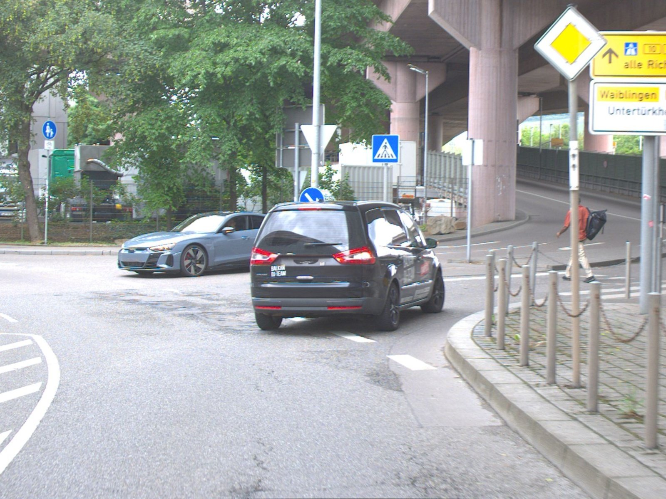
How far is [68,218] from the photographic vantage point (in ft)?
171

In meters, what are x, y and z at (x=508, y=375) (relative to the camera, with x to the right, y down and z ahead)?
(1.52, 1.09, 12.39)

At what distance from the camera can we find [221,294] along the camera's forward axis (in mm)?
26172

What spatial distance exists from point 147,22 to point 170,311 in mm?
24920

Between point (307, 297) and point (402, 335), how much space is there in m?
1.37

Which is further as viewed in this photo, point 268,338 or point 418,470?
point 268,338

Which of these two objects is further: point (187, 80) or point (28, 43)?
point (28, 43)

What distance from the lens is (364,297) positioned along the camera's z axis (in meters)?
17.8

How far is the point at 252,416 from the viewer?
11382 millimetres

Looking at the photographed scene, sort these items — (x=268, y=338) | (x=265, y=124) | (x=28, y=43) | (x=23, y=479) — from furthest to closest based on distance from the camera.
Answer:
(x=28, y=43) > (x=265, y=124) > (x=268, y=338) > (x=23, y=479)

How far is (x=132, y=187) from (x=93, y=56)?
938 centimetres

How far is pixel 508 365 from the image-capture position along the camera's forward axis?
13224 millimetres

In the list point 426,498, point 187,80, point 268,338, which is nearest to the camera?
point 426,498

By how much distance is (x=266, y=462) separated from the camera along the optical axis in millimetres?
9201

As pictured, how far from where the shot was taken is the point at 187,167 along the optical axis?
4760 centimetres

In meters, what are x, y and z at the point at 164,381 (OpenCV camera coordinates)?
(-1.59, 1.25, 13.53)

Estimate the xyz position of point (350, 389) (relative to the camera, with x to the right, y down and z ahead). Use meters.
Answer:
(0.16, 1.26, 12.96)

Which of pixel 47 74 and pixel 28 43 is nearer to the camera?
pixel 47 74

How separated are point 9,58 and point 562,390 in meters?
35.9

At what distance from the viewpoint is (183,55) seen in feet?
150

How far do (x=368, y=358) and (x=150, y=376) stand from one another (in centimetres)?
273

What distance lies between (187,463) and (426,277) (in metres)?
10.8

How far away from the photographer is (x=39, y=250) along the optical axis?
41778 millimetres
